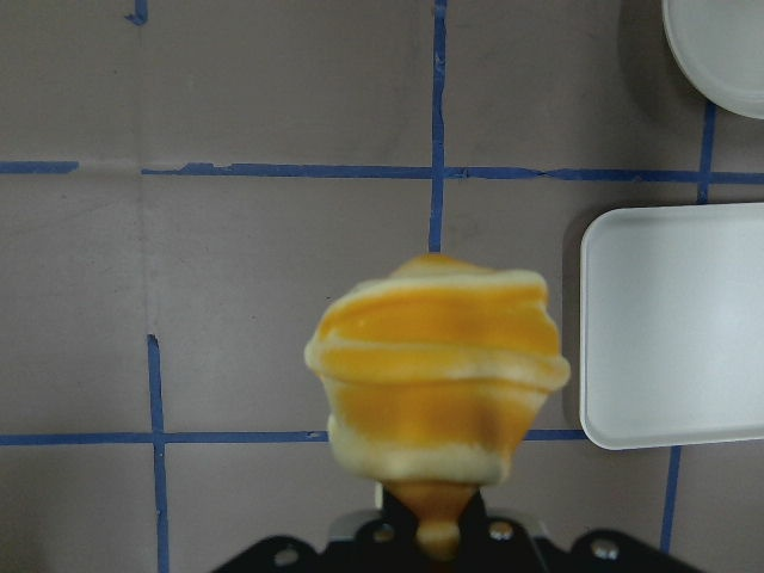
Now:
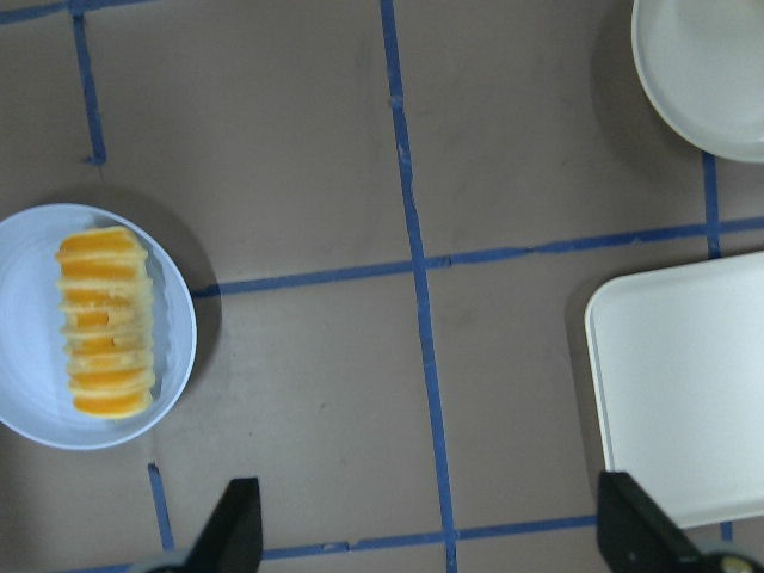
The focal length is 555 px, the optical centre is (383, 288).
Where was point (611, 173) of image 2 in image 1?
[624, 112]
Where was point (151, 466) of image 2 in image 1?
[150, 337]
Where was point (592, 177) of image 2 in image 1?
[607, 113]
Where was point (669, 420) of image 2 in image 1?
[641, 348]
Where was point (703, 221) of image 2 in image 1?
[697, 169]
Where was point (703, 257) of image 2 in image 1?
[692, 201]
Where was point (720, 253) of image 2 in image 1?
[707, 200]
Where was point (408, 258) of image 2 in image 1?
[429, 165]
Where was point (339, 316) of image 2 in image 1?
[356, 213]
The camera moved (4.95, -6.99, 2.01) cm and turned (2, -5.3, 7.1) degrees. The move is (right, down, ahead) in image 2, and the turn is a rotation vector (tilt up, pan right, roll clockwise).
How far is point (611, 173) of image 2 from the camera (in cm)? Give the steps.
Same point in image 1: (624, 112)
Lens distortion: small
With the camera's turn undone = (624, 112) rotated by (-2, 5.3, -7.1) degrees = (661, 93)
Shift in y = 93 - 173 = -80 px
Pixels from centre = 93 - 288 = -195 px
Depth = (focal length * move down - pixels from centre * move ahead) / shift = (555 * (-6.99) - (-195) * 2.01) / (-80) = (-3879.45 - (-391.95)) / (-80) = -3487.5 / (-80) = 43.6 cm
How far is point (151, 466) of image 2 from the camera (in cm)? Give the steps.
Same point in image 1: (150, 337)
Lens distortion: small
With the camera's turn undone = (150, 337) rotated by (-2, 5.3, -7.1) degrees = (216, 379)
Shift in y = 379 - 466 = -87 px
Pixels from centre = 379 - 288 = 91 px
Depth = (focal length * move down - pixels from centre * move ahead) / shift = (555 * (-6.99) - 91 * 2.01) / (-87) = (-3879.45 - 182.91) / (-87) = -4062.36 / (-87) = 46.7 cm
